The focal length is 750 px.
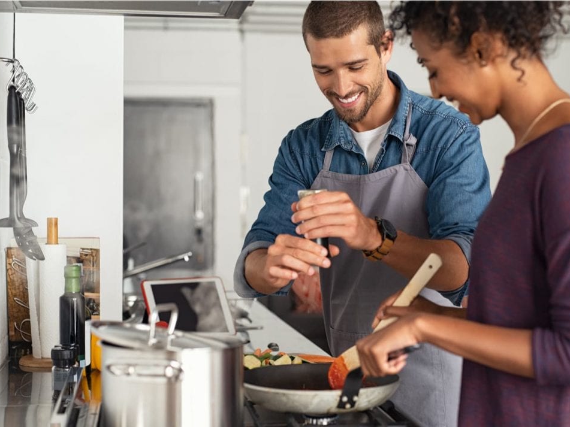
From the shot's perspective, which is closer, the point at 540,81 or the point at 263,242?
the point at 540,81

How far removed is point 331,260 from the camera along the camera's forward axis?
2.16 metres

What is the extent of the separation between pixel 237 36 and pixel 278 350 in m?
4.24

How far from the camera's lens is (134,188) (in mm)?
6106

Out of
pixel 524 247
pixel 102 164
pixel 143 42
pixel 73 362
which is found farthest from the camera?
pixel 143 42

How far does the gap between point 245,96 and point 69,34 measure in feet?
12.5

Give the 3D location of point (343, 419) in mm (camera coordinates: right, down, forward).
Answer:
(107, 381, 1391)

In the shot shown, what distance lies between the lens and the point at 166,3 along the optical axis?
6.01ft

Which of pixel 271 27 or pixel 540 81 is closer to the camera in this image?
pixel 540 81

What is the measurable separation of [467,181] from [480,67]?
768 mm

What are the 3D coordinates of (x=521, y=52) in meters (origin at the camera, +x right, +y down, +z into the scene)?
(0.34, -0.23, 1.09)

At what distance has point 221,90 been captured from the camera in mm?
6021

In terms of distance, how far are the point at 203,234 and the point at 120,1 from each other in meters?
4.37

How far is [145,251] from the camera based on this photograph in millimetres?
6109

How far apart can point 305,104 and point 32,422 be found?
4.86 meters

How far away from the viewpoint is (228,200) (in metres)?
6.07

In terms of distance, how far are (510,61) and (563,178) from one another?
0.21 meters

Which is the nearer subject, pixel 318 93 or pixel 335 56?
pixel 335 56

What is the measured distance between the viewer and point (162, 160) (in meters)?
6.12

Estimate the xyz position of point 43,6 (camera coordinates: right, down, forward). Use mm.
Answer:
(-595, -511, 1863)

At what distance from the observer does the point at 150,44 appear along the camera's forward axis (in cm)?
588

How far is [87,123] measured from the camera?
231 cm

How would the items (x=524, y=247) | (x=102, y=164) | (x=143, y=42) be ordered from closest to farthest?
1. (x=524, y=247)
2. (x=102, y=164)
3. (x=143, y=42)
